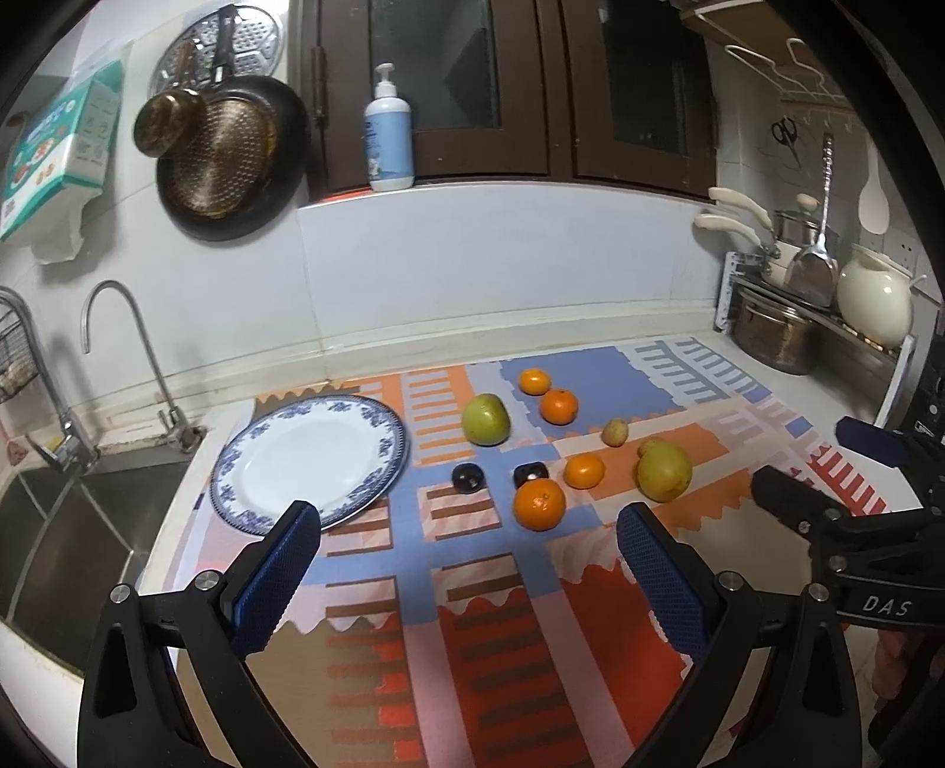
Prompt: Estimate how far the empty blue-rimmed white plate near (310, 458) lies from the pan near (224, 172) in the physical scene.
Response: 35.2 centimetres

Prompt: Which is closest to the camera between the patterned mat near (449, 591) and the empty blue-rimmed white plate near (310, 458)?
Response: The patterned mat

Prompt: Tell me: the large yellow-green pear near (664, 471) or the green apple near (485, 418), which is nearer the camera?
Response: The large yellow-green pear

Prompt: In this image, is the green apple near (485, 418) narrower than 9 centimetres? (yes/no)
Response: Yes

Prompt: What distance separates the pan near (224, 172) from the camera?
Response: 28.8 centimetres

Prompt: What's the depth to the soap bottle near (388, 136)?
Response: 35.8 centimetres

